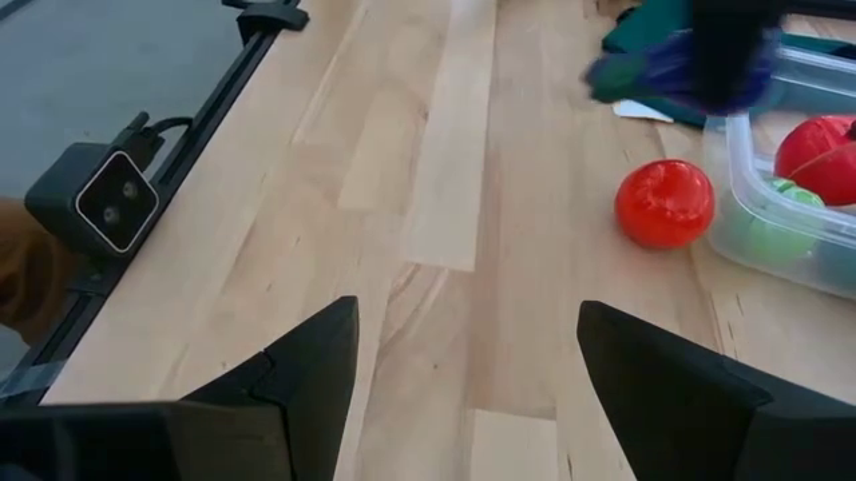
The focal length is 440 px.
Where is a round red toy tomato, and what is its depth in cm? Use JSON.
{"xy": [664, 199], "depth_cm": 25.2}
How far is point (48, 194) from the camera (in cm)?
20.5
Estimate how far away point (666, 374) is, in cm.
7.7
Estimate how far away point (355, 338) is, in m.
0.10
